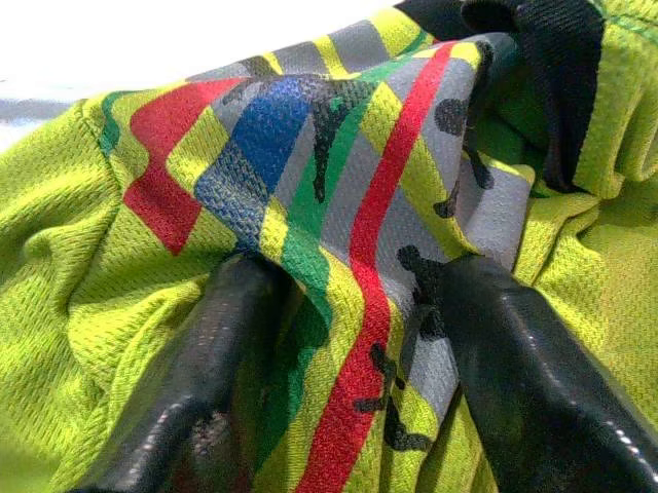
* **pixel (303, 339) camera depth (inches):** 3
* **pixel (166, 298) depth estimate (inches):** 3
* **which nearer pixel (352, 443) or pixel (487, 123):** pixel (352, 443)
